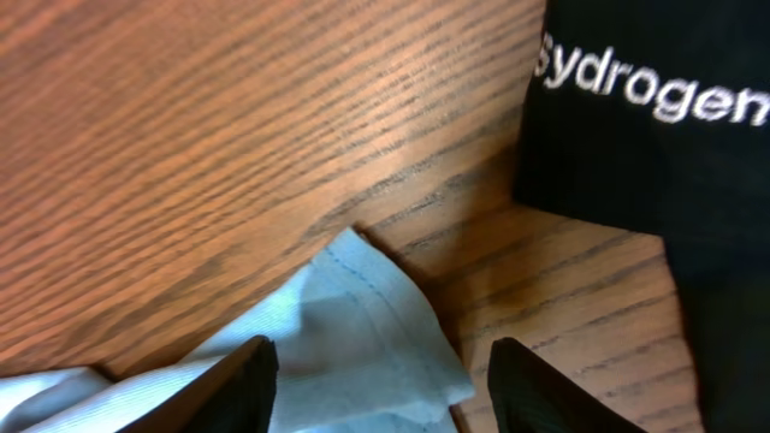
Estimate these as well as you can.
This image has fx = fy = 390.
### how far is the hand from the fabric at (373, 374) at the finger tips
I need it in m.
Distance from the fingertips to the fabric at (373, 374): 0.012 m.

